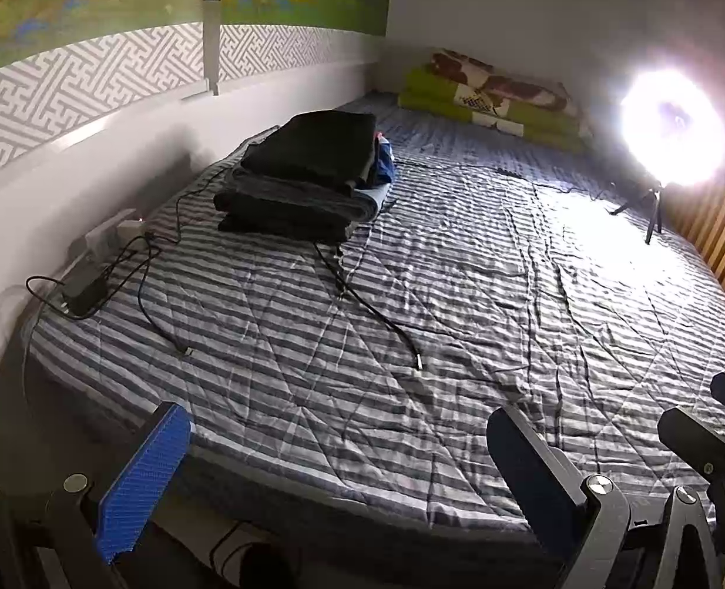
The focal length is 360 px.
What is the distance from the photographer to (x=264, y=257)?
0.61 m

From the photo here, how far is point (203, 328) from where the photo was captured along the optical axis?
0.47 metres

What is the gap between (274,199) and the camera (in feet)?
1.97

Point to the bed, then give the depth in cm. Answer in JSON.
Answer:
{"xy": [454, 344], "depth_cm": 50.8}

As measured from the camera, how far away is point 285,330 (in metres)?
0.49

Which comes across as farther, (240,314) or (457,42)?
(457,42)

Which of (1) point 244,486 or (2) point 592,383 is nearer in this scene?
(1) point 244,486

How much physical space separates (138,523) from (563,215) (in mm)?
1057

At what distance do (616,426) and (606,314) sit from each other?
0.26 metres

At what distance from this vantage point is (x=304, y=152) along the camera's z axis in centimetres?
62.5

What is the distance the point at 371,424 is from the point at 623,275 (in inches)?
27.65

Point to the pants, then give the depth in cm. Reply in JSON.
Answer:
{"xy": [308, 174], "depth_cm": 59.2}

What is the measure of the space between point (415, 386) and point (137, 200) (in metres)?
0.67

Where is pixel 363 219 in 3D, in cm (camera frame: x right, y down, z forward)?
(0.2, -13.1, 62.5)

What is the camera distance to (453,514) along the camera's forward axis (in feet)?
1.06

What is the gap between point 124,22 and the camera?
409 millimetres

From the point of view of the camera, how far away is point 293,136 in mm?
665

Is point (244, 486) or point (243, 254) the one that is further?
point (243, 254)

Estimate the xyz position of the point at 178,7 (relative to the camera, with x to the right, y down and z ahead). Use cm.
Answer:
(-37.2, -60.7, 50.4)
